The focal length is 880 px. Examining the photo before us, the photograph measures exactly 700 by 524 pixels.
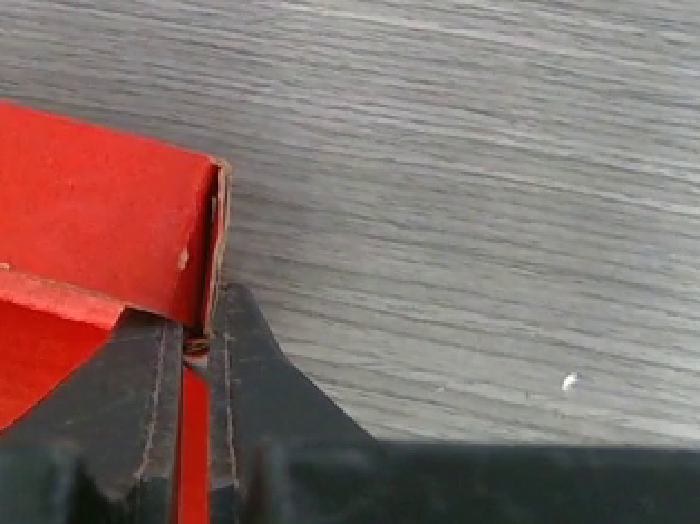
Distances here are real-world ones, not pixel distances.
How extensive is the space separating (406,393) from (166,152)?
0.09 m

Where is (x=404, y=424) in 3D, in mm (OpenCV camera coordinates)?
(11, 34, 192)

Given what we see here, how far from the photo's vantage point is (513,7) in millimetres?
195

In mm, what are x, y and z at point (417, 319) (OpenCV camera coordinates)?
(14, 12, 193)

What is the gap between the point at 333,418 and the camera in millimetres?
89

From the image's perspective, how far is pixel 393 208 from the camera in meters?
0.19

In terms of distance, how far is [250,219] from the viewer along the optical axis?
194 mm

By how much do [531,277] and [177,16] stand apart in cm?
9.8

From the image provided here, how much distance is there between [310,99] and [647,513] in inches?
6.56

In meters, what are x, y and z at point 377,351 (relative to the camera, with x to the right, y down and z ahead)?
(0.005, 0.019, 0.193)

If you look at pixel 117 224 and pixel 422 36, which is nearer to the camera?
pixel 117 224

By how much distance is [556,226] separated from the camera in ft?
0.63

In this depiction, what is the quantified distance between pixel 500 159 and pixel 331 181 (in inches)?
1.44

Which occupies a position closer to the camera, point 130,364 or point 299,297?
point 130,364

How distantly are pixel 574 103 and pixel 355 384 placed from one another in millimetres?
76

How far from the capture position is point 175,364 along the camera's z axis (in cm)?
10.2

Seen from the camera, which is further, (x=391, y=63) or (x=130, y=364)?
(x=391, y=63)

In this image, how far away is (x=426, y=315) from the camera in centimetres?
19.3

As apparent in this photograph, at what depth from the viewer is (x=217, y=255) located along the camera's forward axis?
0.12 meters

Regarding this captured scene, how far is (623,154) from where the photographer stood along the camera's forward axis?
19.4 centimetres
